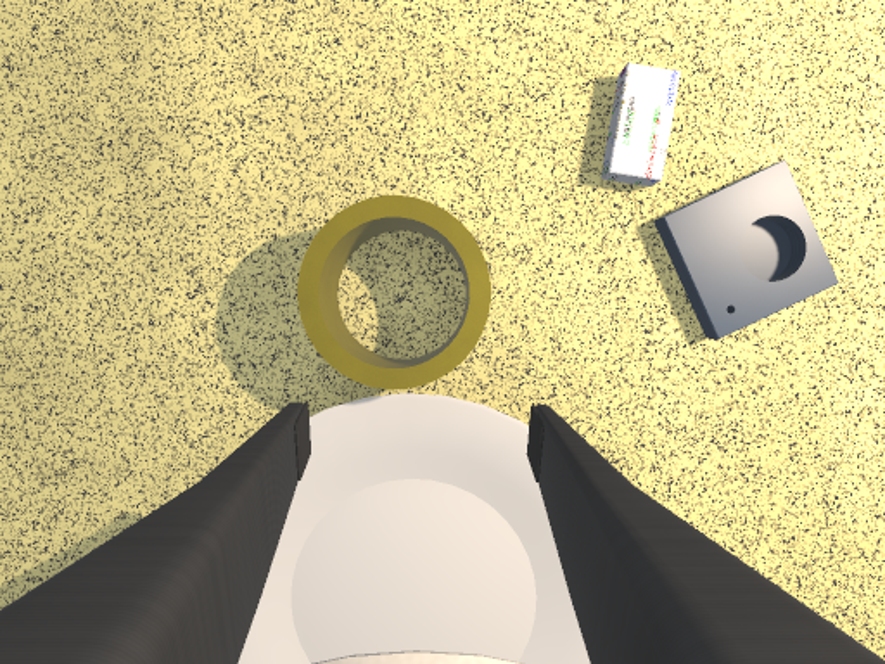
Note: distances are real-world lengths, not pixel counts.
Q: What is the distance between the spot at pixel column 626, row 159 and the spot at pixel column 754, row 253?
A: 9.6 cm
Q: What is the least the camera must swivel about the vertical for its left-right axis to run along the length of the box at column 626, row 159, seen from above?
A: 81°
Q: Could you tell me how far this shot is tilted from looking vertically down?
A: 3°
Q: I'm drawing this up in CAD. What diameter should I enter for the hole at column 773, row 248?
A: 3.7 cm
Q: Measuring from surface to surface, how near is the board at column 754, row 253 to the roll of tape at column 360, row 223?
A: 10.5 cm
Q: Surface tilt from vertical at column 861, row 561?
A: 90°
